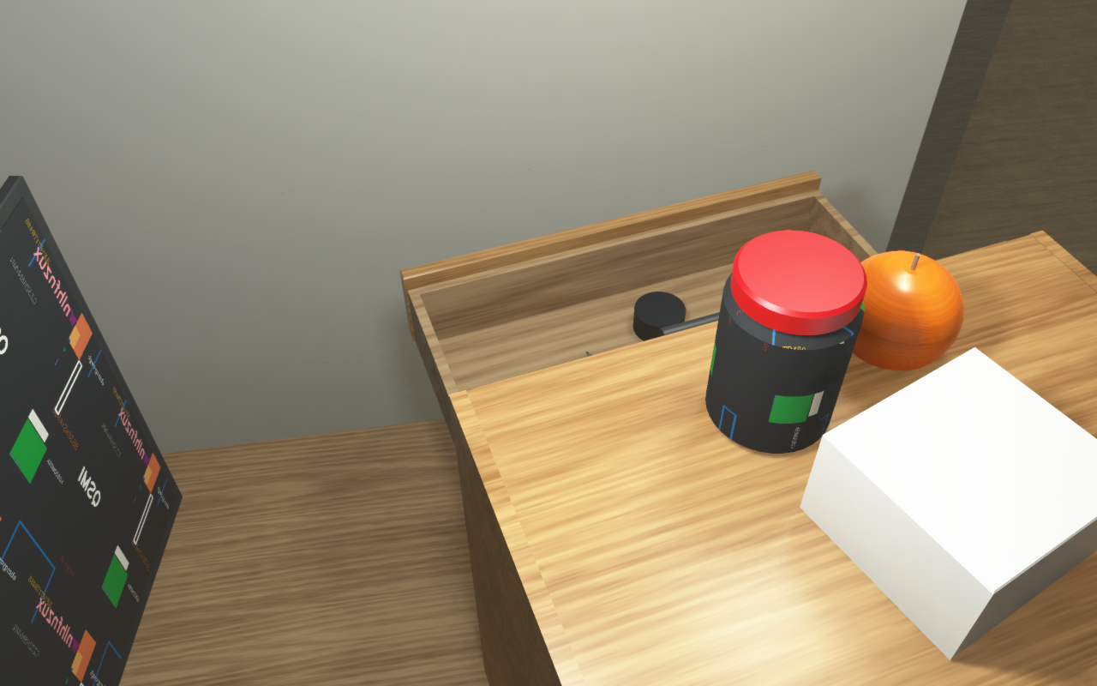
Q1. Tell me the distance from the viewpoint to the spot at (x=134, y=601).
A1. The scene depth at the spot at (x=134, y=601) is 67.8cm.

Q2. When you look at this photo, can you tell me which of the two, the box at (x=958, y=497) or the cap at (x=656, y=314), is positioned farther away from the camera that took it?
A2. Measured from the camera, the farther of the box at (x=958, y=497) and the cap at (x=656, y=314) is the cap.

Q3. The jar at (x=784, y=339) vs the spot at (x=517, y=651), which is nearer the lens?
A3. Of the jar at (x=784, y=339) and the spot at (x=517, y=651), the camera is closer to the jar at (x=784, y=339).

